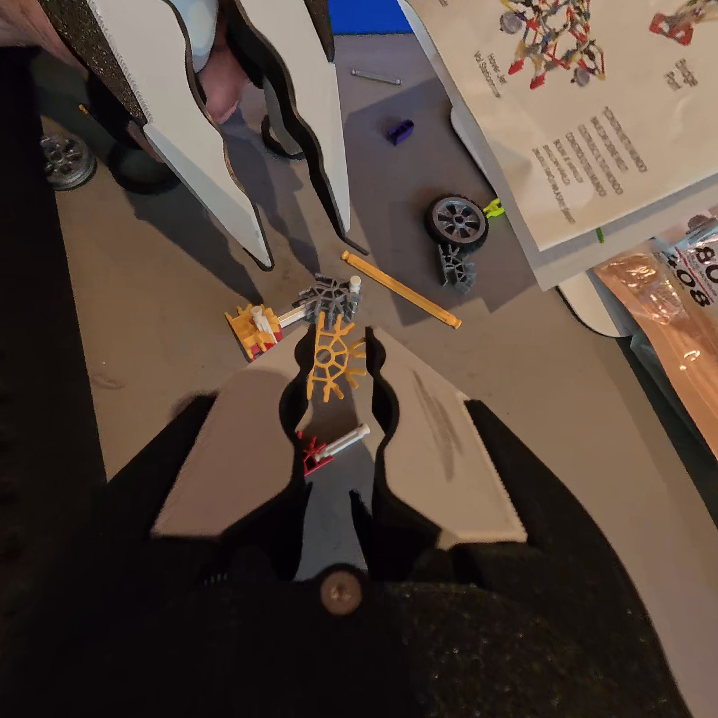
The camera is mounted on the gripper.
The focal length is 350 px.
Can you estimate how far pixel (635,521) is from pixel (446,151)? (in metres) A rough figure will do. 0.28
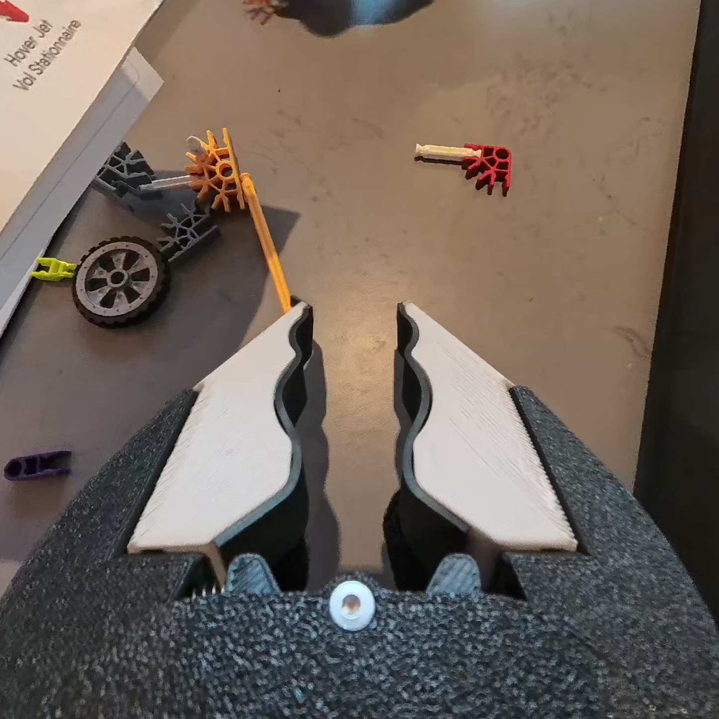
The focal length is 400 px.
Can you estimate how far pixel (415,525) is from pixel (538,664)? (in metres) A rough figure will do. 0.03
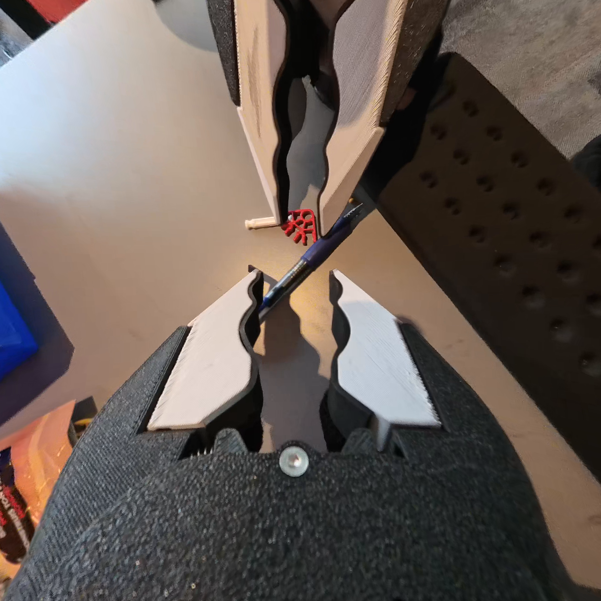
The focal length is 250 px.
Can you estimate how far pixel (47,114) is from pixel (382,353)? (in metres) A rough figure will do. 0.31
